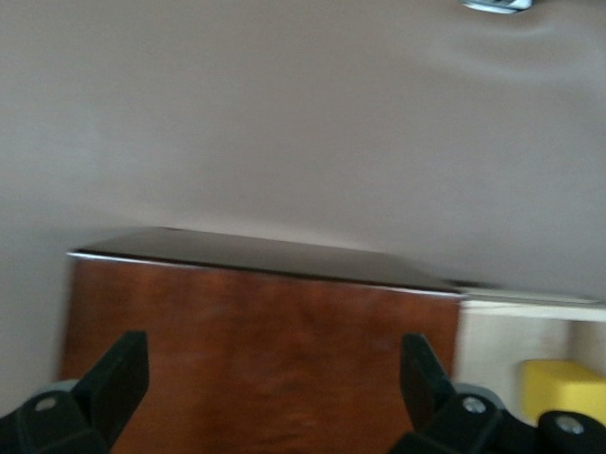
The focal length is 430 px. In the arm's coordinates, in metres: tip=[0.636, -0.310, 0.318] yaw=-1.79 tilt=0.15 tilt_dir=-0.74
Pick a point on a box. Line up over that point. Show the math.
Box: at (264, 332)
Where the gripper would land: (272, 297)
Gap right in the image ~ -0.005 m
Gap up in the image ~ -0.022 m
Image right, in the arm's axes = (cos(yaw), sin(yaw)) = (cos(-1.79), sin(-1.79)) = (-0.217, -0.976)
Image up, in the arm's axes = (-sin(yaw), cos(yaw)) = (0.976, -0.217)
Move = gap right * image right + gap up * image up = -0.005 * (-0.217, -0.976) + (-0.022) * (0.976, -0.217) = (-0.020, 0.010) m
New position = tip + move = (0.636, -0.310) + (-0.020, 0.010) = (0.616, -0.300) m
Distance to move = sqrt((-0.020)**2 + 0.010**2) = 0.022 m
Lined up before the move (within 0.02 m)? 0.022 >= 0.02, so no
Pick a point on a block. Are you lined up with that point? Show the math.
Block: at (568, 393)
Where the gripper would land: (272, 297)
Gap right in the image ~ 0.244 m
Gap up in the image ~ -0.099 m
Image right, in the arm's axes = (cos(yaw), sin(yaw)) = (cos(-1.79), sin(-1.79)) = (-0.217, -0.976)
Image up, in the arm's axes = (-sin(yaw), cos(yaw)) = (0.976, -0.217)
Move = gap right * image right + gap up * image up = 0.244 * (-0.217, -0.976) + (-0.099) * (0.976, -0.217) = (-0.150, -0.217) m
New position = tip + move = (0.636, -0.310) + (-0.150, -0.217) = (0.486, -0.527) m
Distance to move = sqrt((-0.150)**2 + (-0.217)**2) = 0.264 m
Lined up (within 0.02 m)? 0.264 >= 0.02, so no
